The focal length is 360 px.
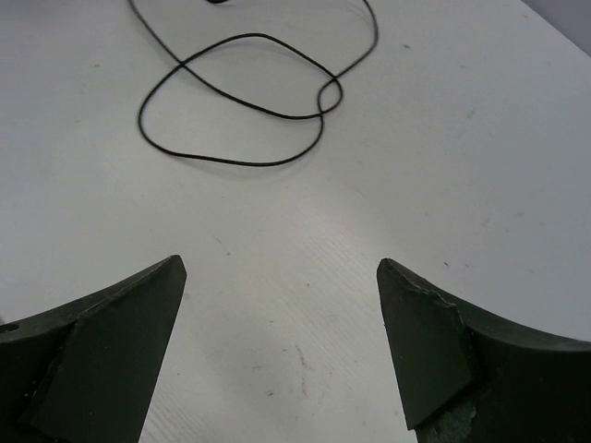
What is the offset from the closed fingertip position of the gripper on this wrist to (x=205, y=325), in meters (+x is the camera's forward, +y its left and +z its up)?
(0.132, 0.064, -0.060)

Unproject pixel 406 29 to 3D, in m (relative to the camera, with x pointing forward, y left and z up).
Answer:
(0.437, -0.135, 0.240)

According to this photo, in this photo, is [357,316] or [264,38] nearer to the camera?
[357,316]

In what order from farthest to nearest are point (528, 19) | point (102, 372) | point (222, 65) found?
point (528, 19) > point (222, 65) > point (102, 372)

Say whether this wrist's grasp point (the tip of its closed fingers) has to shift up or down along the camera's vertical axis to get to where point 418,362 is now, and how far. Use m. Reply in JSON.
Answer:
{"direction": "down", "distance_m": 0.023}

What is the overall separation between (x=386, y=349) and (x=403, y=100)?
0.264 metres

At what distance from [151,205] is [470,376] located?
0.287m

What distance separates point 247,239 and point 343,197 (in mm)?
100

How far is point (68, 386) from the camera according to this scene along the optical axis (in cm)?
7.4

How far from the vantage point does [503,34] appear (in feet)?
1.523

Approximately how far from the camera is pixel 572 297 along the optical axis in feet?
1.136

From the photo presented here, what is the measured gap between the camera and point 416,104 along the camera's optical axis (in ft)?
1.306

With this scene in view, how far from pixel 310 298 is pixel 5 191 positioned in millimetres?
265

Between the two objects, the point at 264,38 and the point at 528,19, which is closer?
the point at 264,38

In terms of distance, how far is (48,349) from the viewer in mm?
67

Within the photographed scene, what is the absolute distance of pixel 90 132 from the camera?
0.322 meters

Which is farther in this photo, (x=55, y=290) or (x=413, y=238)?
(x=413, y=238)

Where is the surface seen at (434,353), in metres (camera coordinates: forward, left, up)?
(0.095, -0.036, -0.033)

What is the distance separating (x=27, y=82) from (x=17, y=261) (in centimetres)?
17.1

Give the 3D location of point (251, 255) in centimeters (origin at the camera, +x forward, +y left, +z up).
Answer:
(30.8, 3.7, -2.4)

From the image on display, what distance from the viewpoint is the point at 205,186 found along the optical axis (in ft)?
1.057

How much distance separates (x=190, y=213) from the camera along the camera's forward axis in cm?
31.1

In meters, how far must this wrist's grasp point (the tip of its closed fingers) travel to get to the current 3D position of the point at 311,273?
0.164

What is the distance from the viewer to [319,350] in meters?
0.290

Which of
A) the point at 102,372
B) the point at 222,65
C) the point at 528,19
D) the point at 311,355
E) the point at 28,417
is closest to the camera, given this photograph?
the point at 28,417

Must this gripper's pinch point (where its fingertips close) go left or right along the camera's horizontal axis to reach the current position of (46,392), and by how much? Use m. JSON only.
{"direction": "left", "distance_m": 0.040}

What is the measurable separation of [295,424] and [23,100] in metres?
0.362
